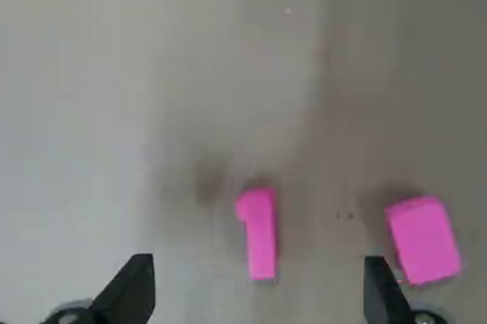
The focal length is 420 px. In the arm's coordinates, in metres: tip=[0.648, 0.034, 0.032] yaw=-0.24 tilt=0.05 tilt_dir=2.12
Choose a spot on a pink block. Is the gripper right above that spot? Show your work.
Pink block: pixel (417, 221)
Where the gripper would land: (266, 246)
Offset right in the picture ≈ 0.063 m
Offset up in the picture ≈ 0.011 m
Picture right, in the arm's axes = (cos(yaw), sin(yaw)) = (cos(-0.24), sin(-0.24)) = (0.971, -0.238)
Picture up, in the arm's axes = (-sin(yaw), cos(yaw)) = (0.238, 0.971)
Move = offset right × picture right + offset up × picture up = 0.063 × (0.971, -0.238) + 0.011 × (0.238, 0.971) = (0.064, -0.004) m
New position = tip + move = (0.648, 0.034) + (0.064, -0.004) = (0.712, 0.030) m
Distance to move = √(0.064² + (-0.004)²) = 0.064 m
Lined up (within 0.02 m)? 0.064 ≥ 0.02, so no
